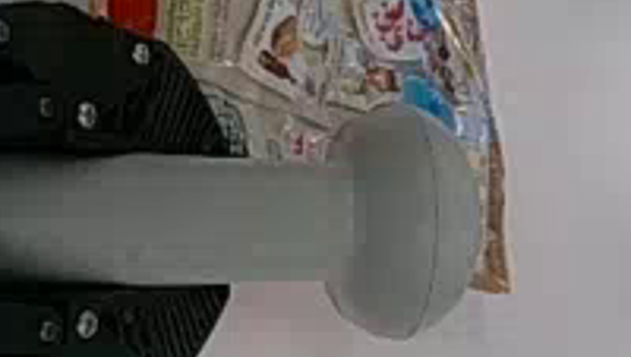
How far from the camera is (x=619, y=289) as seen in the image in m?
0.48

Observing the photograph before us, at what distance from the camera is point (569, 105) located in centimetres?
49.6

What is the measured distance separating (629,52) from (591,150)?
127mm

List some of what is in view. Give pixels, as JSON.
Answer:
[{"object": "grey scanner", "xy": [405, 219]}]

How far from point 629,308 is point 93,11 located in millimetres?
408

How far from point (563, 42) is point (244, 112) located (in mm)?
324

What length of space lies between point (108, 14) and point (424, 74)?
14.1 centimetres

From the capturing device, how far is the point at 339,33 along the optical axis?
323 millimetres

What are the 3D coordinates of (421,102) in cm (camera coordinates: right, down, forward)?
(5.1, -3.6, 32.2)

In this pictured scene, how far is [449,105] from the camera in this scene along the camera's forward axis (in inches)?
12.86

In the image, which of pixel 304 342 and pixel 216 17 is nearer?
pixel 216 17

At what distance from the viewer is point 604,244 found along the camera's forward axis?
0.48m

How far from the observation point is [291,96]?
30.0 centimetres

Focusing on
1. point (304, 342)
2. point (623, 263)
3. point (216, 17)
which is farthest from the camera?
point (623, 263)

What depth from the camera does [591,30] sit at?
0.54 meters

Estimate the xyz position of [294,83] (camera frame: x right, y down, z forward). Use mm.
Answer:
(-7, -40, 301)

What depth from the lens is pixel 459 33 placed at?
346 mm
